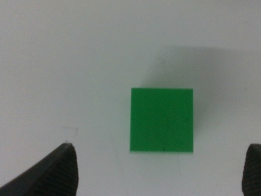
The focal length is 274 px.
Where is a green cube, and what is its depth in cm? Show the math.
Pixel: (161, 120)
Opposite edges: (161, 88), (161, 151)
Apparent size = 151 - 88 = 63 px
Actual size ≈ 4.9 cm
Depth = focal length · actual size / apparent size = 274 · 4.9 / 63 = 21.3 cm
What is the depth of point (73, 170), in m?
0.11
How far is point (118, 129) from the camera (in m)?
0.26
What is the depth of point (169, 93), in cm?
21.8
